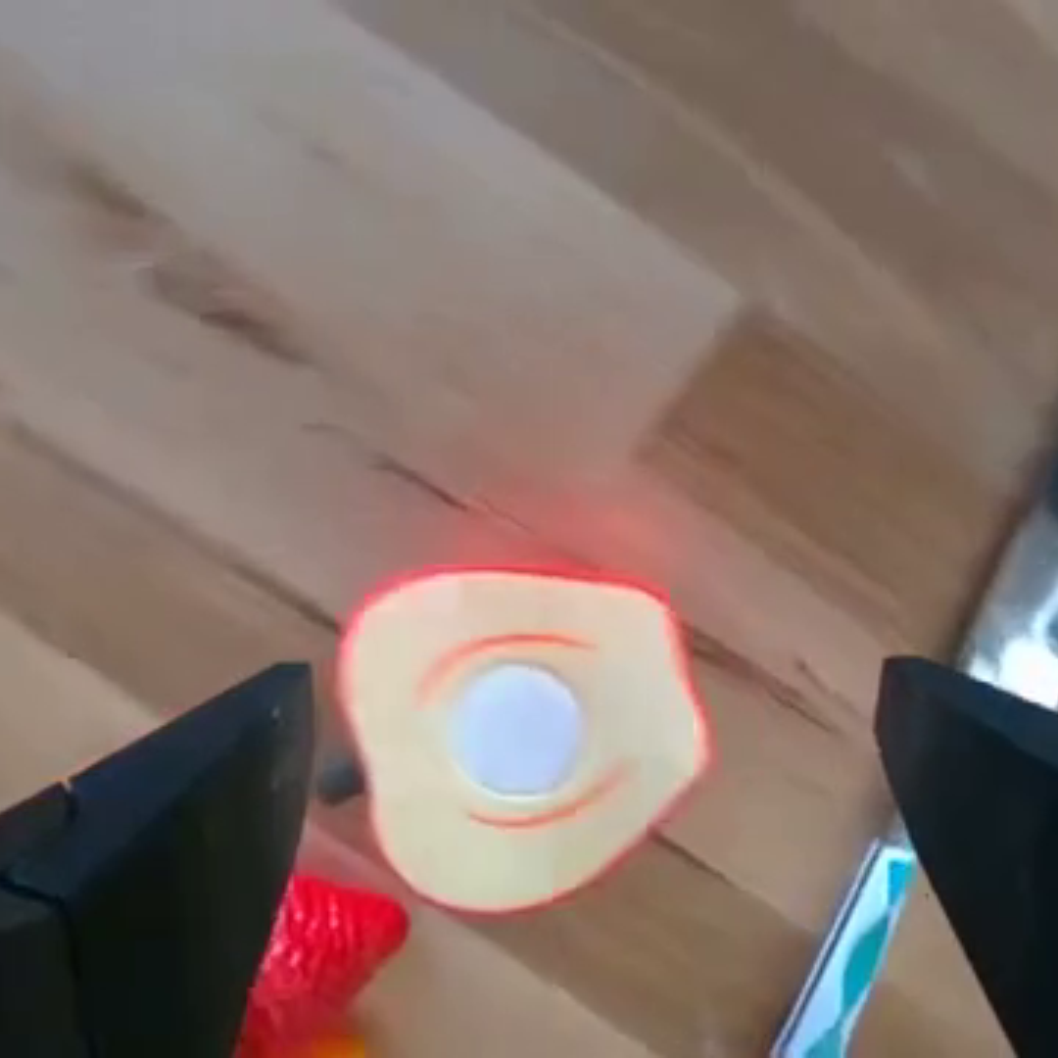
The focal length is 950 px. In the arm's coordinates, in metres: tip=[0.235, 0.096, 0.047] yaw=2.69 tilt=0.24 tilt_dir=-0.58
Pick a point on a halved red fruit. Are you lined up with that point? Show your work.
Halved red fruit: pixel (521, 736)
Going straight down, the gripper lands at: (647, 594)
Offset right in the image ≈ -0.016 m
Offset up in the image ≈ -0.021 m
Image right, in the arm's axes = (cos(yaw), sin(yaw)) = (cos(2.69), sin(2.69)) = (-0.900, 0.436)
Image up, in the arm's axes = (-sin(yaw), cos(yaw)) = (-0.436, -0.900)
Move = offset right × image right + offset up × image up = -0.016 × (-0.900, 0.436) + (-0.021) × (-0.436, -0.900) = (0.024, 0.012) m
New position = tip + move = (0.235, 0.096) + (0.024, 0.012) = (0.259, 0.108) m
Length of the move = √(0.024² + 0.012²) = 0.027 m
Lined up (within 0.02 m)? 0.027 ≥ 0.02, so no
